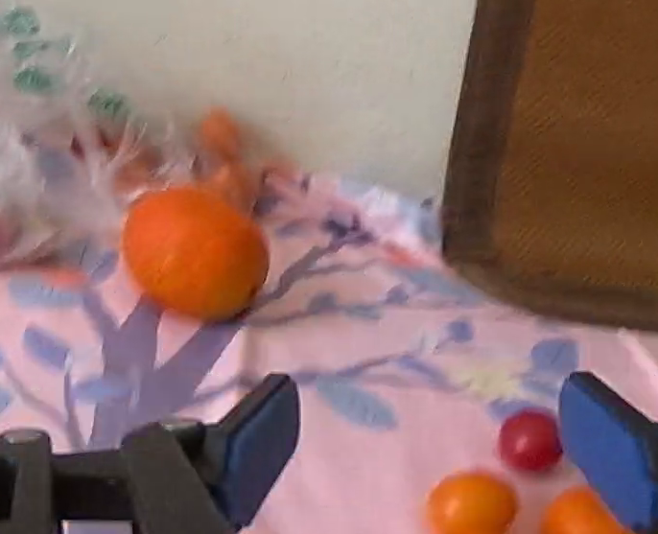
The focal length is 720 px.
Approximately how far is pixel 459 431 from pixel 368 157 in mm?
244

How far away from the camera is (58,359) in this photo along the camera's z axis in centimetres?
30.2

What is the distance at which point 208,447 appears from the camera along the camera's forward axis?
10.9 cm

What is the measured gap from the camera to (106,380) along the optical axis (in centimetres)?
29.7

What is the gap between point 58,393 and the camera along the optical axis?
283 millimetres

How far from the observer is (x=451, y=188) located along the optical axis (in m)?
0.498

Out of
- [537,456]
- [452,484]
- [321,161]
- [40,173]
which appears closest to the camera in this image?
[452,484]

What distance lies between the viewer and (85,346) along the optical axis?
12.33 inches

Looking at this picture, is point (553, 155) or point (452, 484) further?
point (553, 155)

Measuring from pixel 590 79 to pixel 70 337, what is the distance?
365mm

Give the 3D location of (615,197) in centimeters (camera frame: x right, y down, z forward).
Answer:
(20.6, -5.0, 48.7)

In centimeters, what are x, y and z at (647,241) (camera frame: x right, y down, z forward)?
(23.7, -1.8, 49.7)

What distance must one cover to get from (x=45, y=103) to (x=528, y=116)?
31.5 centimetres

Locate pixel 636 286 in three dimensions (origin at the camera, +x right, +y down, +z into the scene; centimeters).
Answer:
(22.0, 1.6, 48.1)

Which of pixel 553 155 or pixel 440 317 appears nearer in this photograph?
pixel 440 317

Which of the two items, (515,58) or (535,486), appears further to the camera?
(515,58)

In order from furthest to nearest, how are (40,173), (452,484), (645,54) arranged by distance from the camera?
(645,54) → (40,173) → (452,484)

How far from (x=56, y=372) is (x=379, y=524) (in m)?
0.150

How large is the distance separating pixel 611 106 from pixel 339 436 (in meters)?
0.311

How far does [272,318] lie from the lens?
0.369 metres

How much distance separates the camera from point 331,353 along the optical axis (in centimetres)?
35.3

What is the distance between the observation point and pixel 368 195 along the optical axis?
1.598ft

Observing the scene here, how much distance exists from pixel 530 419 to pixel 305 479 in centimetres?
9.9
